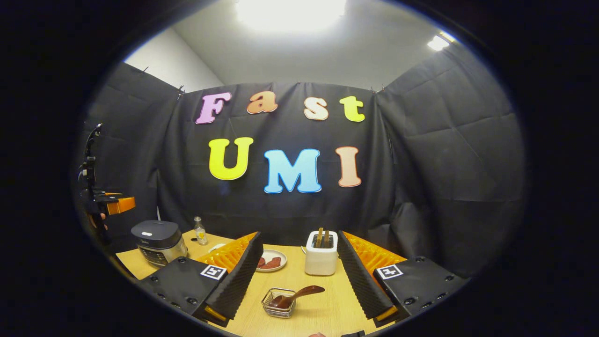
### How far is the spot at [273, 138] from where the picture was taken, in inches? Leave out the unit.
39.9

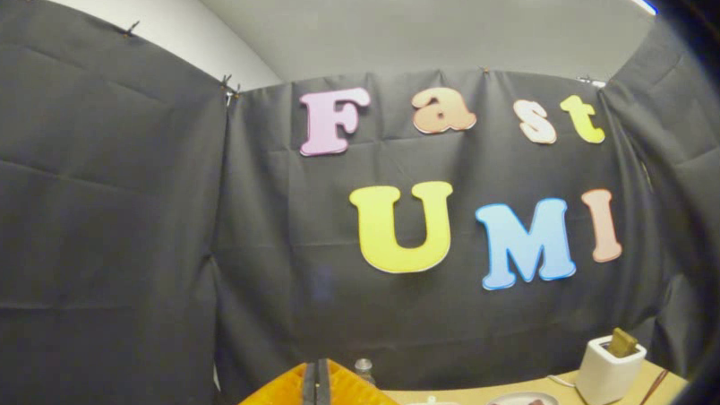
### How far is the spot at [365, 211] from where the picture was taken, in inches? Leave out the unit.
38.1

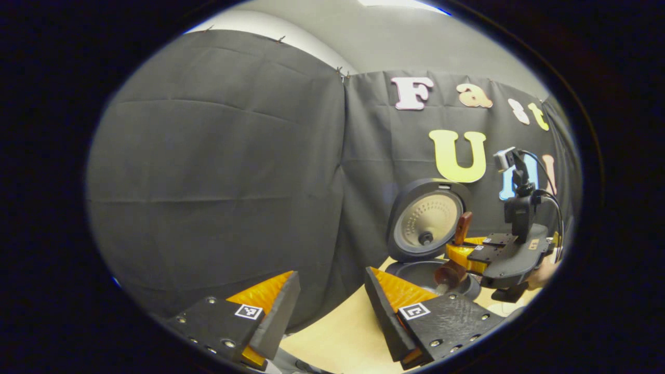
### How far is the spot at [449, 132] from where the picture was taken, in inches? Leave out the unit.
28.4

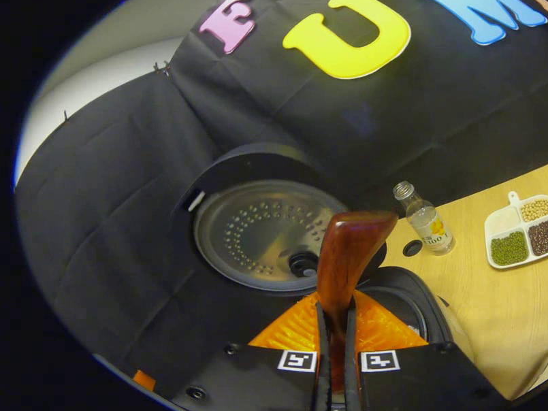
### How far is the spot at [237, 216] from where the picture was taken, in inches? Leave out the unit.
8.7

